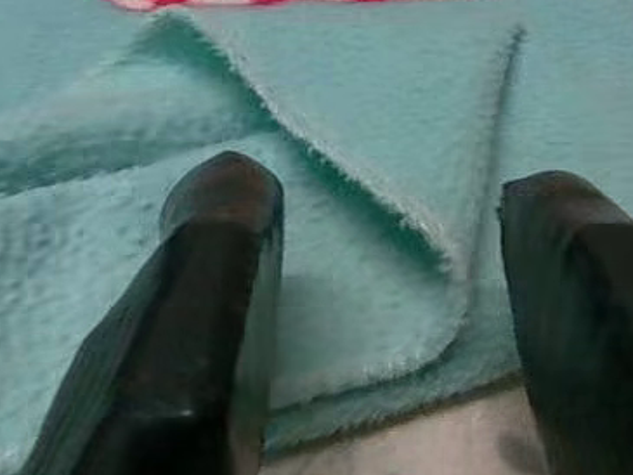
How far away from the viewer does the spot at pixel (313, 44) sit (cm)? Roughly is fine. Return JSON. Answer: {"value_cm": 17}
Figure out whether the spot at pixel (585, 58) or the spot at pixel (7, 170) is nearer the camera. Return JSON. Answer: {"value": "spot at pixel (7, 170)"}
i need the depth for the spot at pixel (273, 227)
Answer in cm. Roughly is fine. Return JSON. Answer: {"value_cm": 9}
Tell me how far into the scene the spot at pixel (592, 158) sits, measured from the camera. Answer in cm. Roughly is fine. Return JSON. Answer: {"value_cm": 14}
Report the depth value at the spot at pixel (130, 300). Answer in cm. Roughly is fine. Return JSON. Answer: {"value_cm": 7}
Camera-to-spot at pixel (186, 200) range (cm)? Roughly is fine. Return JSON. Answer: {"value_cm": 9}
